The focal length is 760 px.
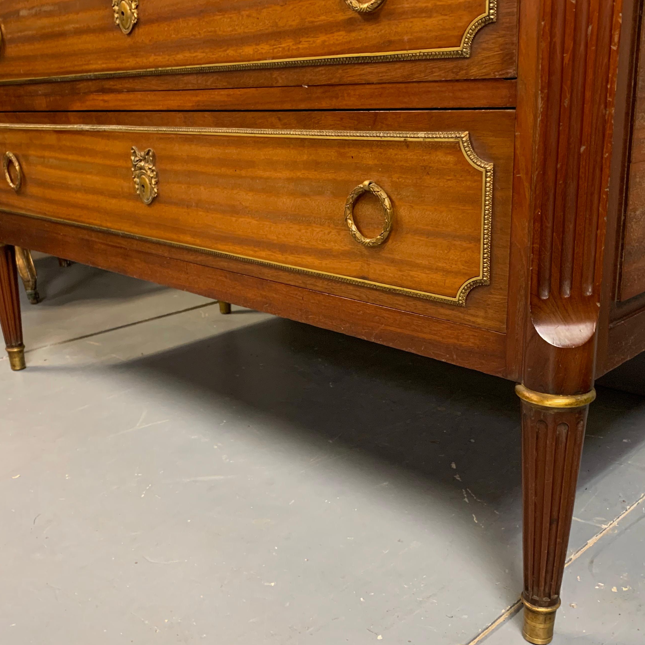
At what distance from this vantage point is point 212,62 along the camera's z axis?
40.0 inches

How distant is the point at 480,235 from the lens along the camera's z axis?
2.55 feet

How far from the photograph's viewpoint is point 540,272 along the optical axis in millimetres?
739

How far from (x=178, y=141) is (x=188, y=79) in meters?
0.09

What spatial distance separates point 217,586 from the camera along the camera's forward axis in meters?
0.96

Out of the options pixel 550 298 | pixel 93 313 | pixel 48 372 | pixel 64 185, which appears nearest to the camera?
pixel 550 298

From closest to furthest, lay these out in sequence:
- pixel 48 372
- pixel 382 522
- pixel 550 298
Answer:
pixel 550 298
pixel 382 522
pixel 48 372

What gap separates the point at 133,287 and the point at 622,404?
5.29 feet

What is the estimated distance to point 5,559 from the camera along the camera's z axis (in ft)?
3.41

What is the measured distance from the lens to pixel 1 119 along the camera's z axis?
1507 mm

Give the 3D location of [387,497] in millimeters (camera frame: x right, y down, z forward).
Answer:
(99, 267, 1154)

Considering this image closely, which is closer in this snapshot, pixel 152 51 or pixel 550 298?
pixel 550 298

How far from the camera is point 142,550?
3.43ft

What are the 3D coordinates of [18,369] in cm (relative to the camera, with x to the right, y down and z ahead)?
(-71, 11, 176)

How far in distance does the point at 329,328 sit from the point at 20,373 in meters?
1.04

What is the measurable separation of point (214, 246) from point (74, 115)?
0.41m

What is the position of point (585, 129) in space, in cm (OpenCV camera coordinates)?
(24, -18, 69)

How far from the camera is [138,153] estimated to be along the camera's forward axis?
3.92 feet

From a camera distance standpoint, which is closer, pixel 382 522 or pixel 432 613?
pixel 432 613

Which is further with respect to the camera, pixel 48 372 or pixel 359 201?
pixel 48 372

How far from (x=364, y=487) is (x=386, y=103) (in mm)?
611

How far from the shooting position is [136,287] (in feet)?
8.13

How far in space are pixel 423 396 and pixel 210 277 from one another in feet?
1.81
